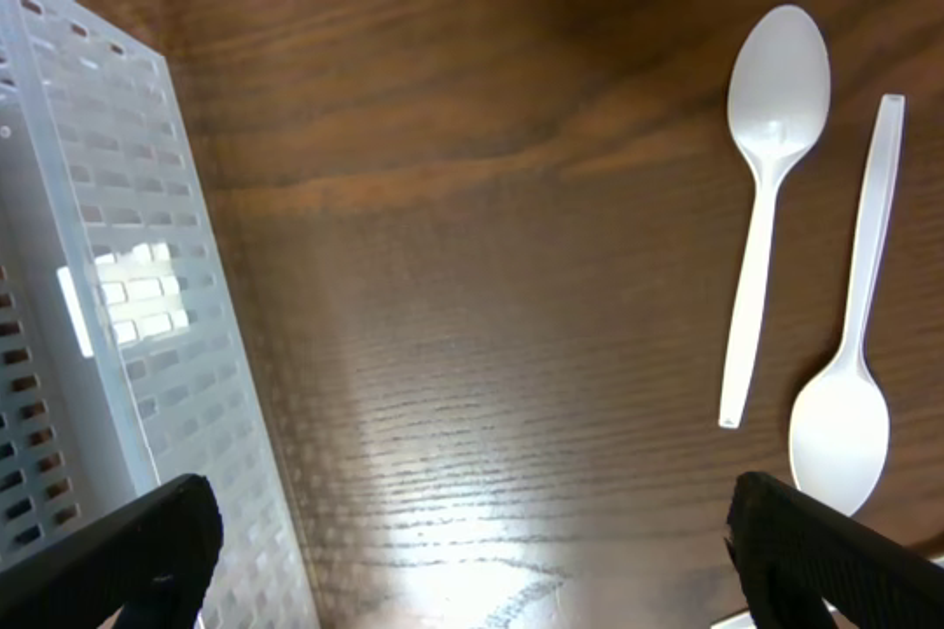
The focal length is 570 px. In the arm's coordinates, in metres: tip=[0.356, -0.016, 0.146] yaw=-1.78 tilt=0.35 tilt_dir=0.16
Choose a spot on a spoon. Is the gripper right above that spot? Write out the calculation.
Spoon: pixel (780, 70)
Going straight down, the gripper lands at: (511, 354)
Gap right in the picture ≈ 0.103 m
Gap up in the picture ≈ 0.117 m
Picture right, in the arm's axes = (cos(yaw), sin(yaw)) = (cos(-1.78), sin(-1.78)) = (-0.208, -0.978)
Picture up, in the arm's axes = (-sin(yaw), cos(yaw)) = (0.978, -0.208)
Move = gap right · picture right + gap up · picture up = 0.103 · (-0.208, -0.978) + 0.117 · (0.978, -0.208) = (0.093, -0.125) m
Goal = tip + move = (0.356, -0.016) + (0.093, -0.125) = (0.449, -0.141) m
Length of the move = √(0.093² + (-0.125)²) = 0.156 m
Lined up (within 0.02 m)? 0.156 ≥ 0.02, so no
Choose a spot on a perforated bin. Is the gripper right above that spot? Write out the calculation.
Perforated bin: pixel (81, 392)
Going straight down, the gripper lands at: (511, 354)
Gap right in the picture ≈ -0.213 m
Gap up in the picture ≈ -0.026 m
Picture right, in the arm's axes = (cos(yaw), sin(yaw)) = (cos(-1.78), sin(-1.78)) = (-0.208, -0.978)
Picture up, in the arm's axes = (-sin(yaw), cos(yaw)) = (0.978, -0.208)
Move = gap right · picture right + gap up · picture up = -0.213 · (-0.208, -0.978) + (-0.026) · (0.978, -0.208) = (0.019, 0.214) m
Goal = tip + move = (0.356, -0.016) + (0.019, 0.214) = (0.375, 0.198) m
Length of the move = √(0.019² + 0.214²) = 0.215 m
Lined up (within 0.02 m)? 0.215 ≥ 0.02, so no
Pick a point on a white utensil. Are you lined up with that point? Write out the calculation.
White utensil: pixel (839, 413)
Going straight down, the gripper lands at: (511, 354)
Gap right in the picture ≈ 0.134 m
Gap up in the picture ≈ -0.018 m
Picture right, in the arm's axes = (cos(yaw), sin(yaw)) = (cos(-1.78), sin(-1.78)) = (-0.208, -0.978)
Picture up, in the arm's axes = (-sin(yaw), cos(yaw)) = (0.978, -0.208)
Move = gap right · picture right + gap up · picture up = 0.134 · (-0.208, -0.978) + (-0.018) · (0.978, -0.208) = (-0.045, -0.127) m
Goal = tip + move = (0.356, -0.016) + (-0.045, -0.127) = (0.311, -0.143) m
Length of the move = √((-0.045)² + (-0.127)²) = 0.135 m
Lined up (within 0.02 m)? 0.135 ≥ 0.02, so no
